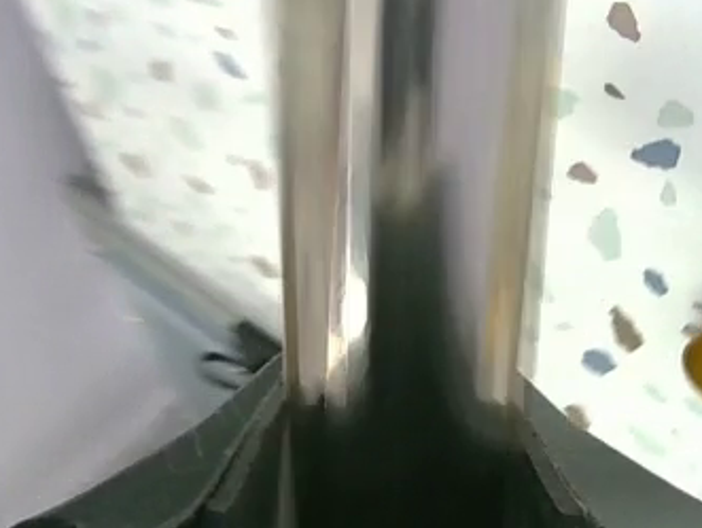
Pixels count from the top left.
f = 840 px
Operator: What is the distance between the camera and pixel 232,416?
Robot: Roughly 11.2 centimeters from the viewpoint.
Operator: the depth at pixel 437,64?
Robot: 9.4 centimeters from the camera.
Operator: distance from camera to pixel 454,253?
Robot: Around 10.1 centimeters.
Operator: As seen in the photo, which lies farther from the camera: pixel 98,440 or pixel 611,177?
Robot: Pixel 98,440, it's more distant.
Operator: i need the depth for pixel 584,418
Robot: 33.7 centimeters.
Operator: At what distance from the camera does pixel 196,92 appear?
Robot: I'd say 40.1 centimeters.
